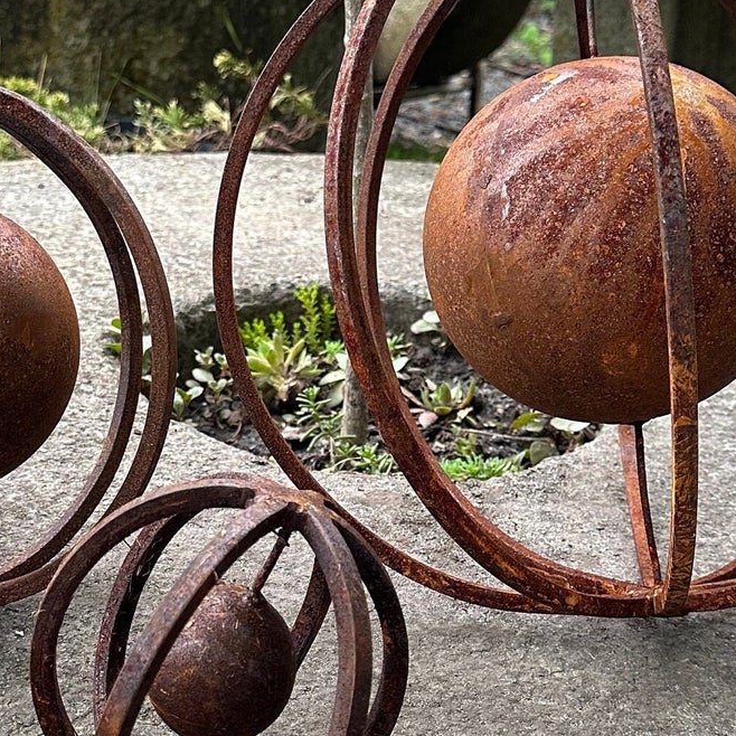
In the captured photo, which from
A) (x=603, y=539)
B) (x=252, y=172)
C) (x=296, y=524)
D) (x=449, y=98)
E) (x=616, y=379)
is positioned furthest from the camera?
(x=449, y=98)

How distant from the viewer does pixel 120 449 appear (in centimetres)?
159

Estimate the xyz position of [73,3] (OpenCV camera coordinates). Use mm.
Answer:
(-743, -918, 3790)

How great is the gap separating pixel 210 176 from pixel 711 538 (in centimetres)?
156

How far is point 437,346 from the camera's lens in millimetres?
2624

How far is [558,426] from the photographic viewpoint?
240cm

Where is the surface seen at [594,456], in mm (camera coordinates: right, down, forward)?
(305, 119, 2067)

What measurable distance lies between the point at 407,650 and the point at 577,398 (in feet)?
1.06

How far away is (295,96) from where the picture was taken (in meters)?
3.91

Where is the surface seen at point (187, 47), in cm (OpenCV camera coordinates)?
(-48, -85, 399)

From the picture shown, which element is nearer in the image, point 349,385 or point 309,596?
point 309,596

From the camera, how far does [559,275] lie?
1402mm

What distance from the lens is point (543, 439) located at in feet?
7.76

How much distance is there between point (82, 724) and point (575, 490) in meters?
0.78

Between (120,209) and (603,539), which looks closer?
(120,209)

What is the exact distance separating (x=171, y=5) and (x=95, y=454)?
2208 mm

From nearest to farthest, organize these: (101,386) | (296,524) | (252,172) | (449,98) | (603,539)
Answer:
1. (296,524)
2. (603,539)
3. (101,386)
4. (252,172)
5. (449,98)

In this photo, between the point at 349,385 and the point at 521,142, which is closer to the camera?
the point at 521,142

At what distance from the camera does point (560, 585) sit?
4.87 ft

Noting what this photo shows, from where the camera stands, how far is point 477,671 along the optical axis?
1547 millimetres

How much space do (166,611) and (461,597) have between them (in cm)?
49

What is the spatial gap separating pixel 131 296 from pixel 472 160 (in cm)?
39

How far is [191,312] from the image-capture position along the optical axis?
2.43m
